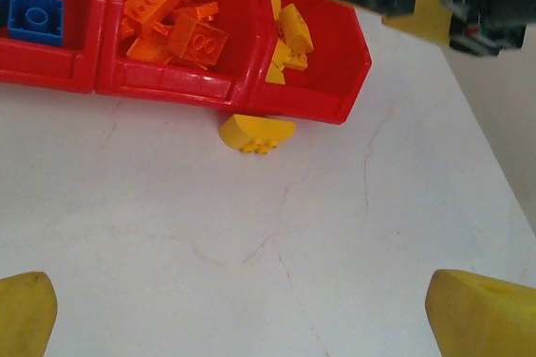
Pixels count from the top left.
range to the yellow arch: 32 cm
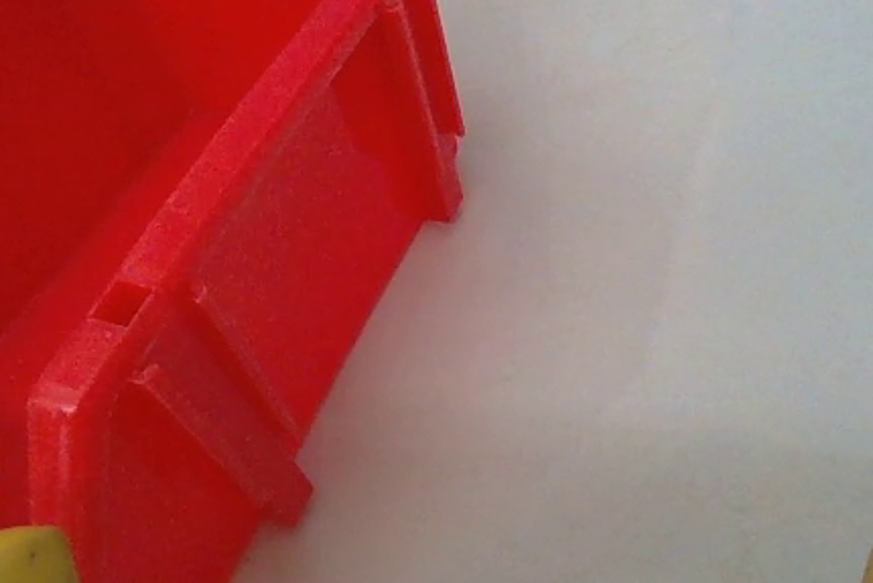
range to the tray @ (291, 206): 16 cm
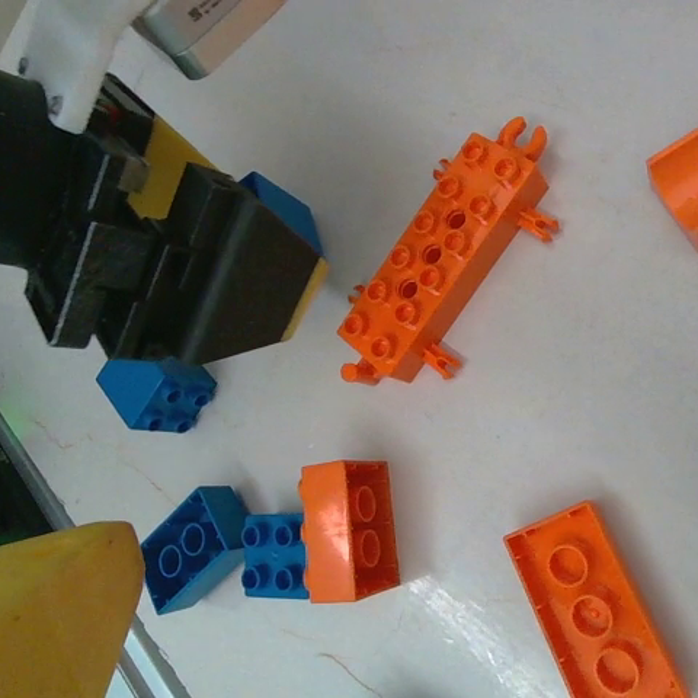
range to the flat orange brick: 18 cm
